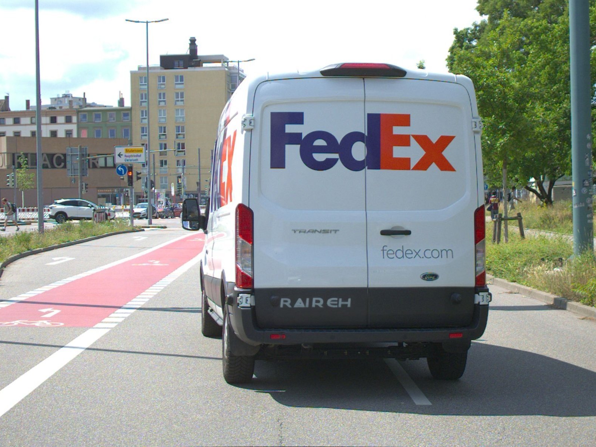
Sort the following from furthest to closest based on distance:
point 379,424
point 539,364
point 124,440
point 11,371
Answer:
point 539,364 → point 11,371 → point 379,424 → point 124,440

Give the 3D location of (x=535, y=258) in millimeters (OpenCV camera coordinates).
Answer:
(4236, 627, 22853)

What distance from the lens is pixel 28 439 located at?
8.11 metres

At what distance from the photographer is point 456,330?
9.37 metres

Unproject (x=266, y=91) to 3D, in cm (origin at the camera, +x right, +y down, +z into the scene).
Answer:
(-23, -97, 938)

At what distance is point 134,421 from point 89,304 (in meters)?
10.3

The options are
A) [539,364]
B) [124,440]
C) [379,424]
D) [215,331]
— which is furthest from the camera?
[215,331]

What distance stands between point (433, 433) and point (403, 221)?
1646 millimetres

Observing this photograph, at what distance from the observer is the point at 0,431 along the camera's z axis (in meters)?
8.35

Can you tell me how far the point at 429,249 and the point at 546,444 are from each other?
184 cm

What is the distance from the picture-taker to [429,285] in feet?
30.7

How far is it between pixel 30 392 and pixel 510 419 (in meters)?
3.76

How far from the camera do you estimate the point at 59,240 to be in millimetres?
41835

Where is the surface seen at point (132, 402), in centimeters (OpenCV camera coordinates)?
(-125, 134, 962)

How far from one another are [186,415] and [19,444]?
1.45 metres

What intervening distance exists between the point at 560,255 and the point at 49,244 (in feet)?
68.1

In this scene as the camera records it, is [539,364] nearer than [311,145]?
No

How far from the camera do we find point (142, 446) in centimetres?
791

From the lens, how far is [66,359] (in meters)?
12.1

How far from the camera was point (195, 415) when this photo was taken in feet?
29.7

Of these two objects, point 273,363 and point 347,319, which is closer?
point 347,319

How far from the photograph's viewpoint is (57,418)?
8.88 m
